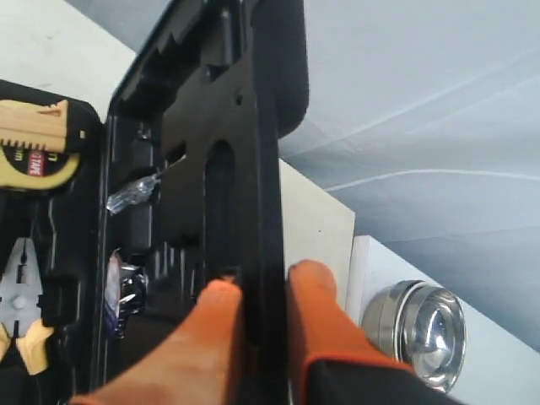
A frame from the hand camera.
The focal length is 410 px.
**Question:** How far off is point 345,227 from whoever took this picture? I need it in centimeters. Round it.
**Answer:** Roughly 56 centimeters.

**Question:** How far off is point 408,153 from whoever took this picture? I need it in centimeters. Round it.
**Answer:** Roughly 49 centimeters.

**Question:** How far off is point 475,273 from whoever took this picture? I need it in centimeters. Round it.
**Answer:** Roughly 75 centimeters.

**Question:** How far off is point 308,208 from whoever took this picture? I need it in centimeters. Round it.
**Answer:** Roughly 52 centimeters.

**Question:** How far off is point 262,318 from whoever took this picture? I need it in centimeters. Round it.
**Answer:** Roughly 11 centimeters.

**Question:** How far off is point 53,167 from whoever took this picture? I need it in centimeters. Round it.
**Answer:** Roughly 28 centimeters.

